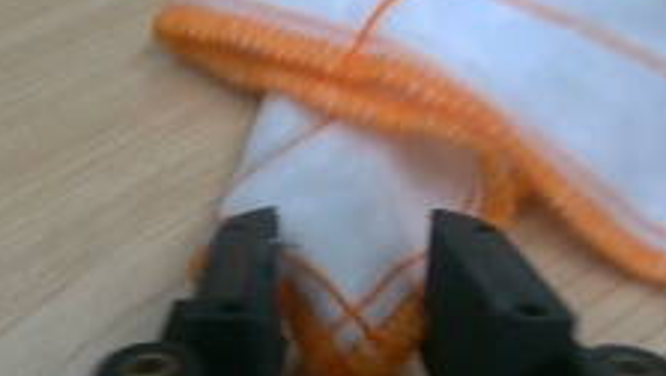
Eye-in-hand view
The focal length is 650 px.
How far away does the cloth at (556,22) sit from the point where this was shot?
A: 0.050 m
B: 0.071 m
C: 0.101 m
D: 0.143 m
D
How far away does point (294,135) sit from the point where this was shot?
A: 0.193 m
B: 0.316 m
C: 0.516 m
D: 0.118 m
D
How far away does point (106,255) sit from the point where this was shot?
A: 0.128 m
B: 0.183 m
A
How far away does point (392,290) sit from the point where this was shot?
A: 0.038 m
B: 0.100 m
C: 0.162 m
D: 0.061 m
B
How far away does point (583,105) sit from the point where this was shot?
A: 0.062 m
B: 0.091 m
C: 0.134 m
C
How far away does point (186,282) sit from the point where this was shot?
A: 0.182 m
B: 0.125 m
B
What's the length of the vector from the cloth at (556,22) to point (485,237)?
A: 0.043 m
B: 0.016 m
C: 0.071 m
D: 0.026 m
C
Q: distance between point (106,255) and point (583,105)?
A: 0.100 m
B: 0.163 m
A
